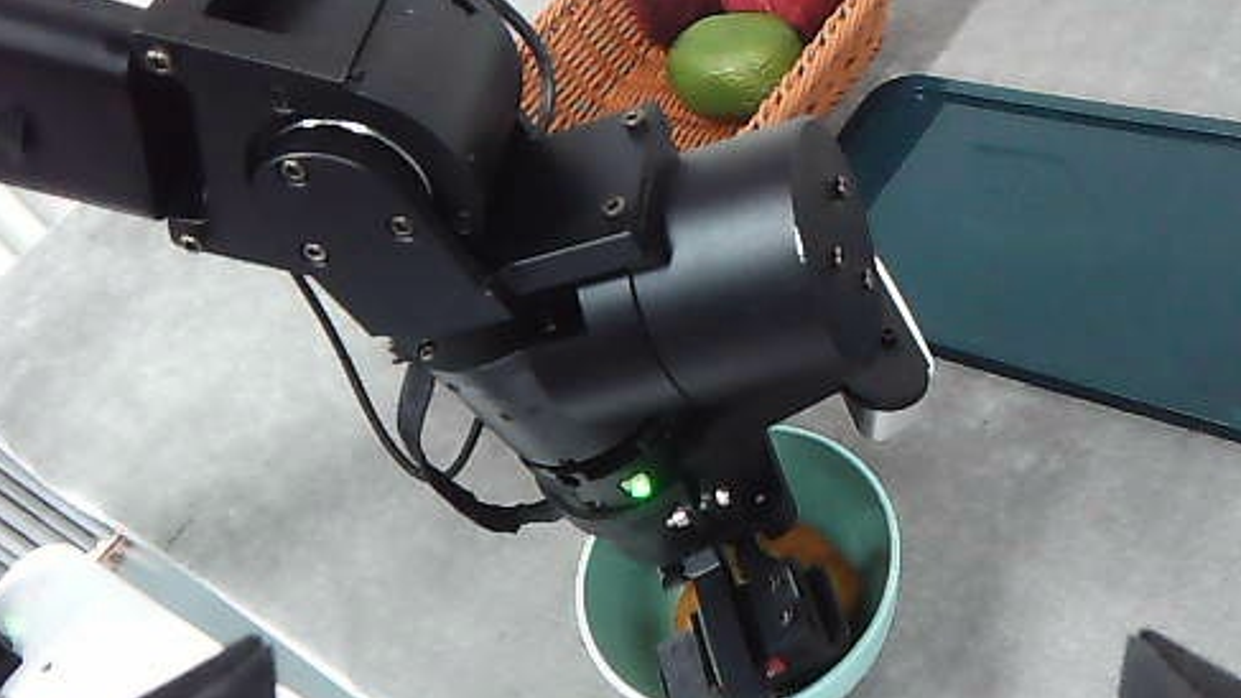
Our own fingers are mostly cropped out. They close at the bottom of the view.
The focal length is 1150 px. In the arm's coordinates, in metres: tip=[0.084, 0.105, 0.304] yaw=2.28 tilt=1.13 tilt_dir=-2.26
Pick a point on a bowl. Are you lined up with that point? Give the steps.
Bowl: at (862, 523)
Going straight down, the gripper lands: below the picture
Gap right in the picture ≈ -0.022 m
Gap up in the picture ≈ 0.186 m
Picture right, in the arm's axes = (cos(yaw), sin(yaw)) = (cos(2.28), sin(2.28)) = (-0.651, 0.759)
Picture up, in the arm's axes = (-sin(yaw), cos(yaw)) = (-0.759, -0.651)
Move = gap right × picture right + gap up × picture up = -0.022 × (-0.651, 0.759) + 0.186 × (-0.759, -0.651) = (-0.127, -0.138) m
Target = tip + move = (0.084, 0.105) + (-0.127, -0.138) = (-0.043, -0.033) m
Length of the move = √((-0.127)² + (-0.138)²) = 0.188 m
Lined up (within 0.02 m)? 0.188 ≥ 0.02, so no
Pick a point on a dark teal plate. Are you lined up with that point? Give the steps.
Dark teal plate: at (1135, 256)
Going straight down, the gripper lands: below the picture
Gap right in the picture ≈ 0.104 m
Gap up in the picture ≈ 0.319 m
Picture right, in the arm's axes = (cos(yaw), sin(yaw)) = (cos(2.28), sin(2.28)) = (-0.651, 0.759)
Picture up, in the arm's axes = (-sin(yaw), cos(yaw)) = (-0.759, -0.651)
Move = gap right × picture right + gap up × picture up = 0.104 × (-0.651, 0.759) + 0.319 × (-0.759, -0.651) = (-0.310, -0.129) m
Target = tip + move = (0.084, 0.105) + (-0.310, -0.129) = (-0.226, -0.024) m
Length of the move = √((-0.310)² + (-0.129)²) = 0.336 m
Lined up (within 0.02 m)? 0.336 ≥ 0.02, so no
